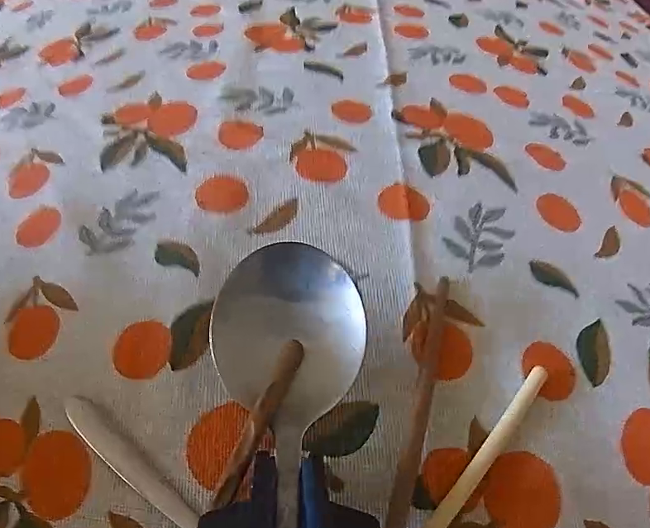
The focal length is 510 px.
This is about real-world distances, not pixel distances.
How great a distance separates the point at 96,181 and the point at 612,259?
216 mm

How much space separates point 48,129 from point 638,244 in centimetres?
28.0

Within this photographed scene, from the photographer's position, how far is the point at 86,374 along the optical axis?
5.69 inches

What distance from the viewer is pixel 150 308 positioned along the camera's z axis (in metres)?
0.161

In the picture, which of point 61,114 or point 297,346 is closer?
point 297,346

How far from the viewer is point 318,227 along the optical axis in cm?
18.5

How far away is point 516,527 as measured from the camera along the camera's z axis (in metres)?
0.122

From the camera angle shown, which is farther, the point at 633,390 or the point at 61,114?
the point at 61,114

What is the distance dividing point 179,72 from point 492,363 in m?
0.210

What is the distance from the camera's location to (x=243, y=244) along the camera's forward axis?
0.178m

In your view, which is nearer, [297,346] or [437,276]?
[297,346]

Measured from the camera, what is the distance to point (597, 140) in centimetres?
23.8

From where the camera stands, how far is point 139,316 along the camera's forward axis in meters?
0.159

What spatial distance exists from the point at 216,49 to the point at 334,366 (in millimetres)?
209

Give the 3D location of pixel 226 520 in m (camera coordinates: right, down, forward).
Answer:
(-0.018, 0.048, 0.086)

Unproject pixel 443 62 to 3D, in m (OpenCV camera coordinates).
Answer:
(0.068, -0.116, 0.269)

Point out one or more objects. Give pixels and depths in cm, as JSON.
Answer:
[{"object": "pale bamboo chopstick", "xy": [481, 457], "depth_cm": 13.2}, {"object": "flat cream-coloured handle", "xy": [126, 461], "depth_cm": 12.8}, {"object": "metal spoon", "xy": [289, 325], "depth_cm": 13.9}]

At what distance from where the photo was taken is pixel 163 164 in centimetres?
20.4
